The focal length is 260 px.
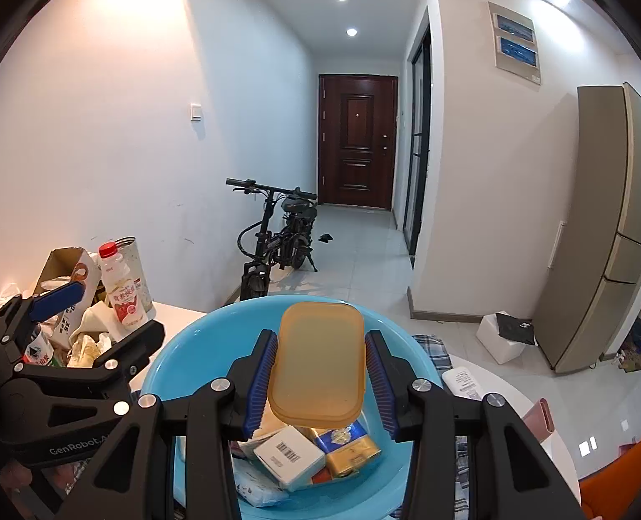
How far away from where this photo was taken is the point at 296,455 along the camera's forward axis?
186 millimetres

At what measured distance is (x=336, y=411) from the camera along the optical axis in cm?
8.8

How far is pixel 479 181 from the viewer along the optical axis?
3.712 feet

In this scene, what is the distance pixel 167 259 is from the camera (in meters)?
1.054

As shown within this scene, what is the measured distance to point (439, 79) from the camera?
100.6 centimetres

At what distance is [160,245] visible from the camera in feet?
3.265

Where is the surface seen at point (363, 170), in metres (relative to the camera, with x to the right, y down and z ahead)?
(0.651, -1.355, 3.644)

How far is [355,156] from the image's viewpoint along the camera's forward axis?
358.3cm

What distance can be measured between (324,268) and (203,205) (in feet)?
3.941

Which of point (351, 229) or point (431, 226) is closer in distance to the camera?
point (431, 226)

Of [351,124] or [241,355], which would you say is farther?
[351,124]

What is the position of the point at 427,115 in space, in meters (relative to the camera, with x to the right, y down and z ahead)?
(0.931, -1.274, 1.832)

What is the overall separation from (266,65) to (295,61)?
835mm

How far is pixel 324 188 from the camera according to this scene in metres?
3.892

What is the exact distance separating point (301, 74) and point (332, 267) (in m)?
2.332

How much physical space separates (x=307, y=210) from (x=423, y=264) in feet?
3.113

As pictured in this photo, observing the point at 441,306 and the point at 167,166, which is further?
the point at 441,306
